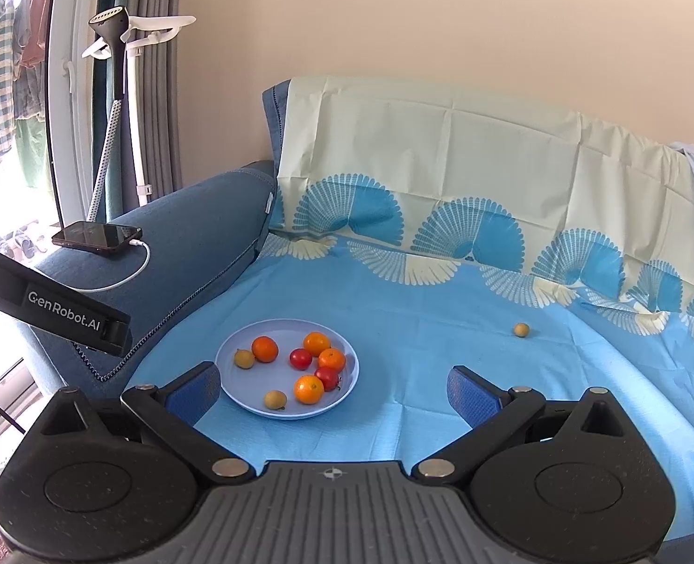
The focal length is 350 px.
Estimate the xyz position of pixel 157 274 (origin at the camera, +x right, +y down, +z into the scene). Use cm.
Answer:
(-27.7, -1.1, 46.0)

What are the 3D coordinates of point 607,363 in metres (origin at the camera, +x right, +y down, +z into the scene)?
(0.464, 0.143, 0.481)

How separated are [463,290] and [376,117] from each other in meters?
0.421

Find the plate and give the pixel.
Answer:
(226,382)

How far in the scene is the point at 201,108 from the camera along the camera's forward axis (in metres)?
0.967

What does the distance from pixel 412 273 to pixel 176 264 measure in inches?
18.21

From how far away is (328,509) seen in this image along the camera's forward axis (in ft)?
0.154

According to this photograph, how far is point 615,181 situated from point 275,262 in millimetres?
814

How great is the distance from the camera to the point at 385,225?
782 millimetres

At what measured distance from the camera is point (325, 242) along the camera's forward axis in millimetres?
805

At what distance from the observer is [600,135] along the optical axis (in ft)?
1.990

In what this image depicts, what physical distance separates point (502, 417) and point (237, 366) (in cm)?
42.9

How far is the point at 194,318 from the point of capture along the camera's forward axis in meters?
0.514

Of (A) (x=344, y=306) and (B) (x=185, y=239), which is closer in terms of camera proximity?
(B) (x=185, y=239)

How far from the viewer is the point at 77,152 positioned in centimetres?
84.4

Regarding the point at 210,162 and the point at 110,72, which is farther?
the point at 210,162

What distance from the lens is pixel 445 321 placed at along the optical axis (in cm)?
60.1

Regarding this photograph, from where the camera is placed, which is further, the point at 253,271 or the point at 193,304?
the point at 253,271
